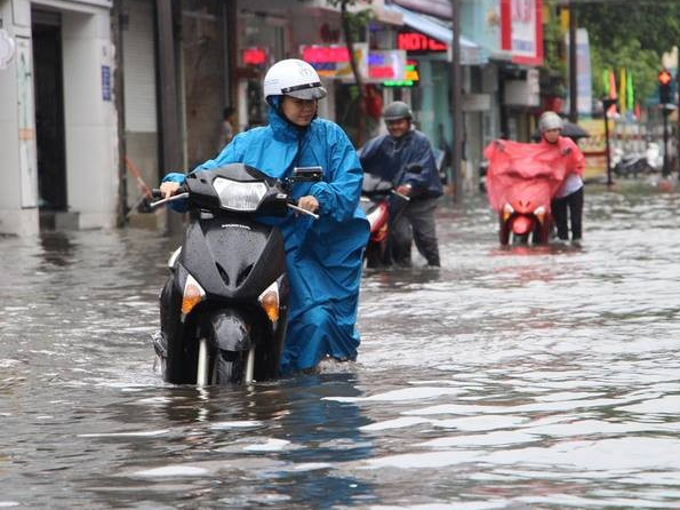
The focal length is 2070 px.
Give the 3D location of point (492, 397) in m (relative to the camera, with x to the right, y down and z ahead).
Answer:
(0.64, 0.60, 8.71)

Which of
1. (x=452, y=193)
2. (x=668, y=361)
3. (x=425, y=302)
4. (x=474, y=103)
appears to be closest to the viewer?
(x=668, y=361)

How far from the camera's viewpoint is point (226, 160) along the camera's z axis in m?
9.44

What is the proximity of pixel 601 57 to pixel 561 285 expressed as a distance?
195ft

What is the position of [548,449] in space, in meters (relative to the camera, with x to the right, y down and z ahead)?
(0.71, 0.66, 7.03)

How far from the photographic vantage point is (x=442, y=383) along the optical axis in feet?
30.6

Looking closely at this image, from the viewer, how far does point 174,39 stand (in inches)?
1299

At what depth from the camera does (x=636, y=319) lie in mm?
12373

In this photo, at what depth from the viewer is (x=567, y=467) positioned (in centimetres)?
662

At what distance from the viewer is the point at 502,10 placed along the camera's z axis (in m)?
57.4

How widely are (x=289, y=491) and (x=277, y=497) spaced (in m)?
0.13

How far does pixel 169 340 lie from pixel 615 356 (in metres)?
2.55

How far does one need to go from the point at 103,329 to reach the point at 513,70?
50.4 m

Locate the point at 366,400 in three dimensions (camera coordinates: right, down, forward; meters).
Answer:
(0.11, 0.61, 8.66)

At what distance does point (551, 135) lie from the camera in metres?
22.8

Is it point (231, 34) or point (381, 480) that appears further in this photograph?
point (231, 34)

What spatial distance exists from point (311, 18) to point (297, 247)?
31151 millimetres

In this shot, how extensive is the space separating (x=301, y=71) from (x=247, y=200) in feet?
2.84

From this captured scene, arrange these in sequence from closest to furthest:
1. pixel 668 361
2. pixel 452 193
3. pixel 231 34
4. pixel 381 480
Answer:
1. pixel 381 480
2. pixel 668 361
3. pixel 231 34
4. pixel 452 193

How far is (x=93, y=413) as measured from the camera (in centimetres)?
848

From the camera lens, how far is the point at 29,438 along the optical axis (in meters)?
7.71

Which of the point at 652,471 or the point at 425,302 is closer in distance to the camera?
the point at 652,471

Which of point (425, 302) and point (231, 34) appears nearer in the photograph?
point (425, 302)
